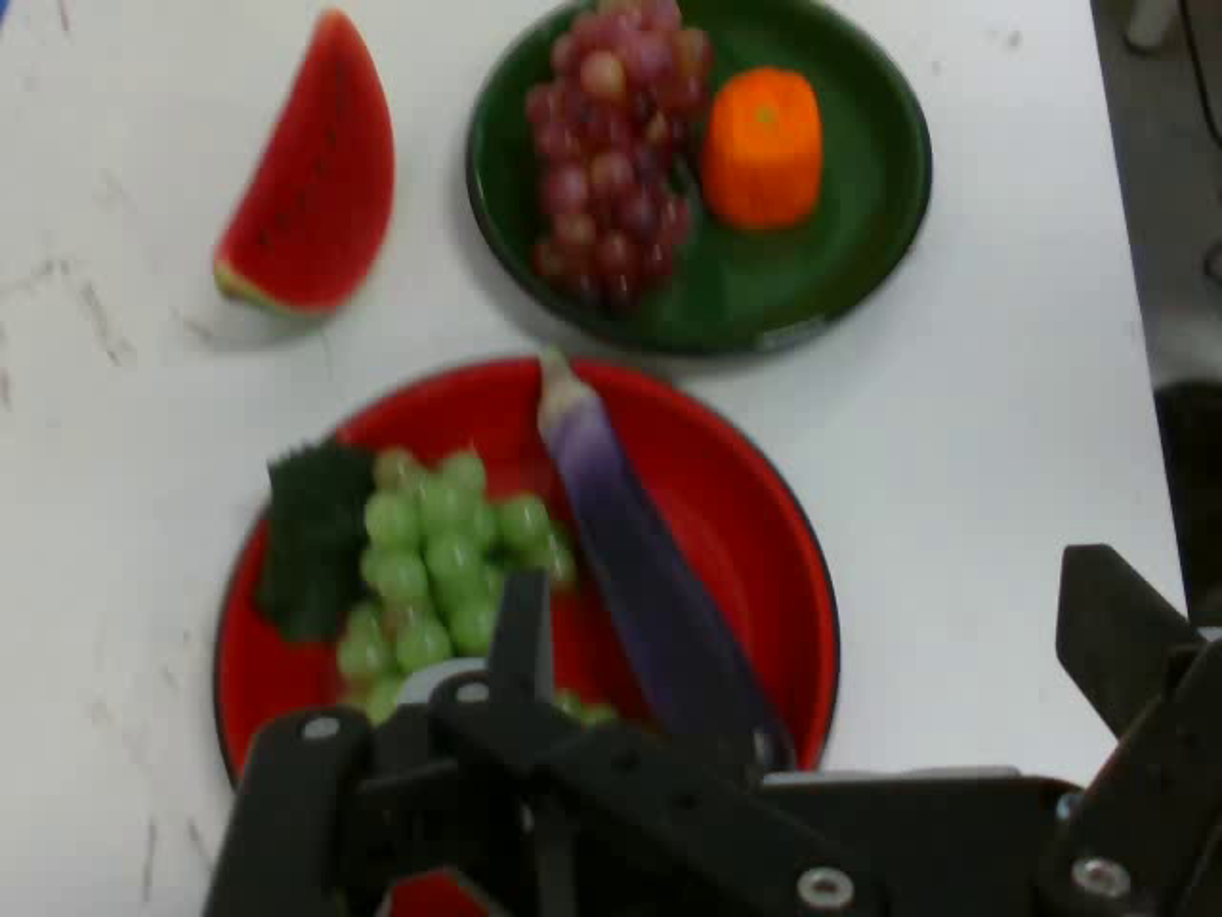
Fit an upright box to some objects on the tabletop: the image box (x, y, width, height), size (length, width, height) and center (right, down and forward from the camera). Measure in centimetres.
- watermelon slice: [214, 10, 181, 307]; [14.6, 3.9, 7.5]; [-12.8, -11.9, 52.9] cm

